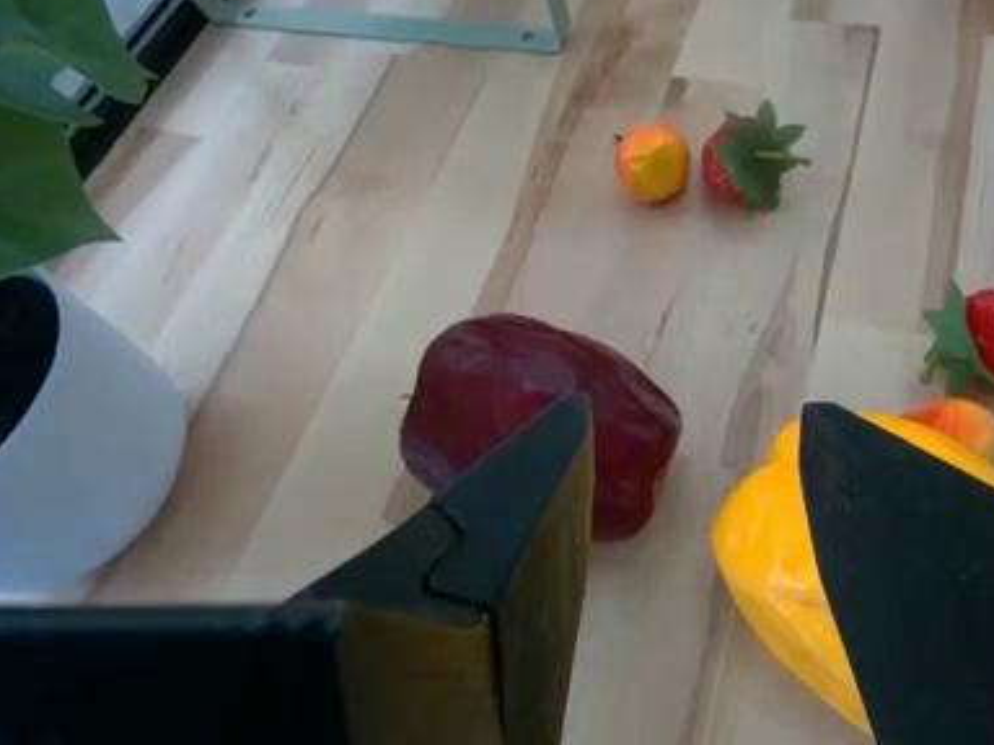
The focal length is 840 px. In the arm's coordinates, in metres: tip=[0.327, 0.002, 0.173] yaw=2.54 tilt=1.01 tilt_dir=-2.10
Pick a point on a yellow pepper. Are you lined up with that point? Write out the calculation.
Yellow pepper: pixel (759, 534)
Spot straight below the gripper: (725, 702)
Offset right in the picture ≈ 0.012 m
Offset up in the picture ≈ 0.027 m
Picture right, in the arm's axes = (cos(yaw), sin(yaw)) = (cos(2.54), sin(2.54)) = (-0.824, 0.566)
Picture up, in the arm's axes = (-sin(yaw), cos(yaw)) = (-0.566, -0.824)
Move = offset right * picture right + offset up * picture up = 0.012 * (-0.824, 0.566) + 0.027 * (-0.566, -0.824) = (-0.025, -0.015) m
Goal = tip + move = (0.327, 0.002) + (-0.025, -0.015) = (0.302, -0.013) m
Length of the move = sqrt((-0.025)^2 + (-0.015)^2) = 0.029 m
Lined up (within 0.02 m)? 0.029 >= 0.02, so no
